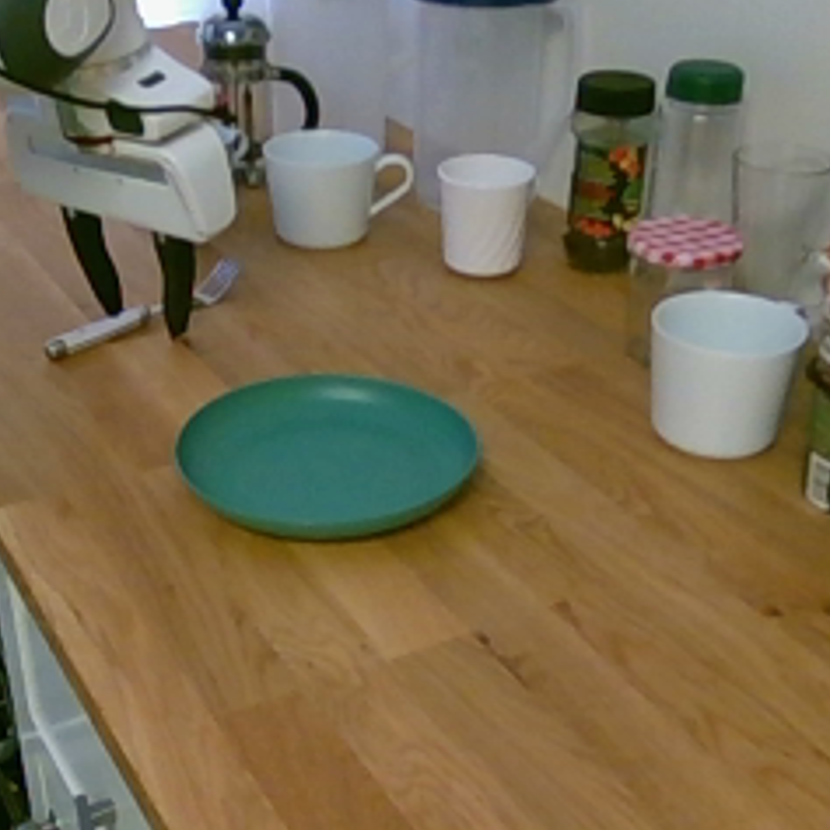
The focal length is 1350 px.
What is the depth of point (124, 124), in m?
0.908
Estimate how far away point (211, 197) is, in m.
0.938
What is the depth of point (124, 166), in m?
0.960
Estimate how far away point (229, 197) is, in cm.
95.2
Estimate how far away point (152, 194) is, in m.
0.954
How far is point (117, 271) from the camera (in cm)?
107.5
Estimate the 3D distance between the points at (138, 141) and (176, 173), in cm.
3.5
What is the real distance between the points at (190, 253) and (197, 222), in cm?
6.8
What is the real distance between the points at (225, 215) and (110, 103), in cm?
10.8
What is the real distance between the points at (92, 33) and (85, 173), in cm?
15.6
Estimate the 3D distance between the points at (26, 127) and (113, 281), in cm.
13.5
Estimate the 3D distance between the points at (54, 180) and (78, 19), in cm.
20.2
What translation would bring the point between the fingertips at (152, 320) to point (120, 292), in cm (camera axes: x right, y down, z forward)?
-2.7, -2.5, 1.3
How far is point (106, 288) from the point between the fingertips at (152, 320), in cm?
4.4
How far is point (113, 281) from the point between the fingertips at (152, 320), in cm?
4.4
